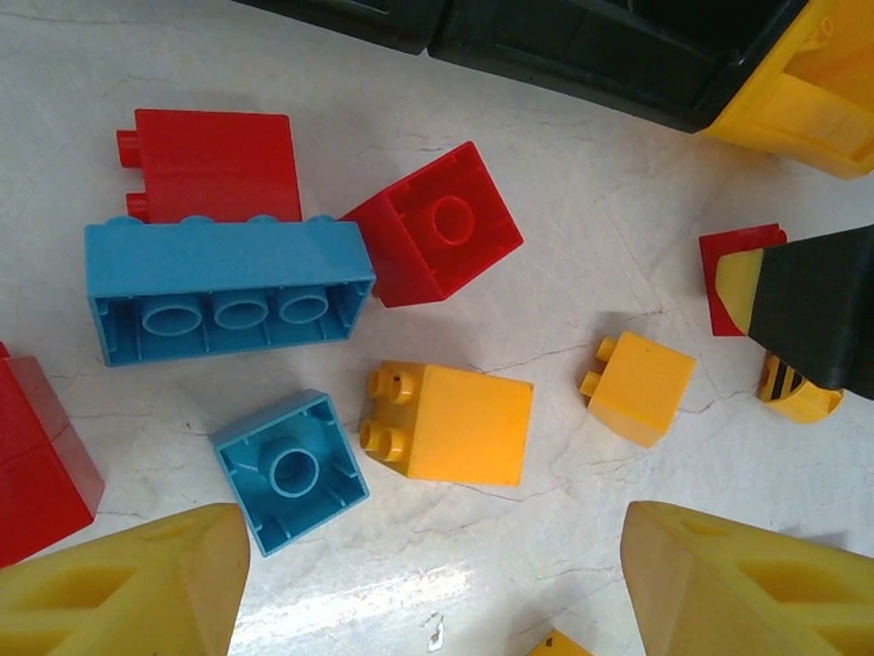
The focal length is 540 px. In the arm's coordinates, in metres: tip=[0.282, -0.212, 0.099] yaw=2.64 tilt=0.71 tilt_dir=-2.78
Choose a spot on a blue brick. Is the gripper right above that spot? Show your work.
Blue brick: pixel (193, 287)
Where the gripper would land: (321, 472)
Offset right in the image ≈ -0.034 m
Offset up in the image ≈ 0.046 m
Image right, in the arm's axes = (cos(yaw), sin(yaw)) = (cos(2.64), sin(2.64)) = (-0.877, 0.481)
Image up, in the arm's axes = (-sin(yaw), cos(yaw)) = (-0.481, -0.877)
Move = offset right · image right + offset up · image up = -0.034 · (-0.877, 0.481) + 0.046 · (-0.481, -0.877) = (0.008, -0.057) m
New position = tip + move = (0.282, -0.212) + (0.008, -0.057) = (0.290, -0.269) m
Distance to move = √(0.008² + (-0.057)²) = 0.058 m
Lined up (within 0.02 m)? 0.058 ≥ 0.02, so no
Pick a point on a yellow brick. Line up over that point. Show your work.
Yellow brick: pixel (444, 424)
Where the gripper would land: (321, 472)
Offset right in the image ≈ 0.031 m
Offset up in the image ≈ 0.012 m
Image right, in the arm's axes = (cos(yaw), sin(yaw)) = (cos(2.64), sin(2.64)) = (-0.877, 0.481)
Image up, in the arm's axes = (-sin(yaw), cos(yaw)) = (-0.481, -0.877)
Move = offset right · image right + offset up · image up = 0.031 · (-0.877, 0.481) + 0.012 · (-0.481, -0.877) = (-0.033, 0.004) m
New position = tip + move = (0.282, -0.212) + (-0.033, 0.004) = (0.249, -0.208) m
Distance to move = √((-0.033)² + 0.004²) = 0.033 m
Lined up already (within 0.02 m)? 0.033 ≥ 0.02, so no
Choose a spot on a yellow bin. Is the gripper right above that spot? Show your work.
Yellow bin: pixel (806, 105)
Where the gripper would land: (321, 472)
Offset right in the image ≈ 0.194 m
Offset up in the image ≈ 0.135 m
Image right, in the arm's axes = (cos(yaw), sin(yaw)) = (cos(2.64), sin(2.64)) = (-0.877, 0.481)
Image up, in the arm's axes = (-sin(yaw), cos(yaw)) = (-0.481, -0.877)
Move = offset right · image right + offset up · image up = 0.194 · (-0.877, 0.481) + 0.135 · (-0.481, -0.877) = (-0.235, -0.025) m
New position = tip + move = (0.282, -0.212) + (-0.235, -0.025) = (0.047, -0.237) m
Distance to move = √((-0.235)² + (-0.025)²) = 0.236 m
Lined up (within 0.02 m)? 0.236 ≥ 0.02, so no
